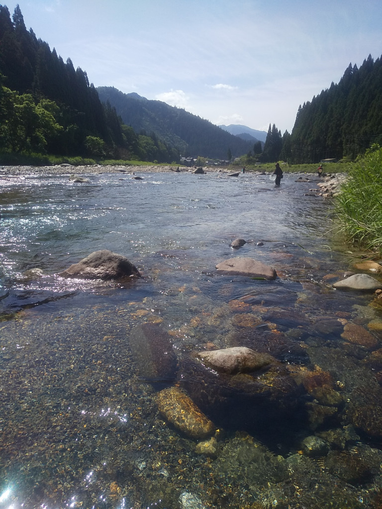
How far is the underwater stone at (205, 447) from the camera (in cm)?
211.7
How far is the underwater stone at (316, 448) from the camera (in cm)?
212.7
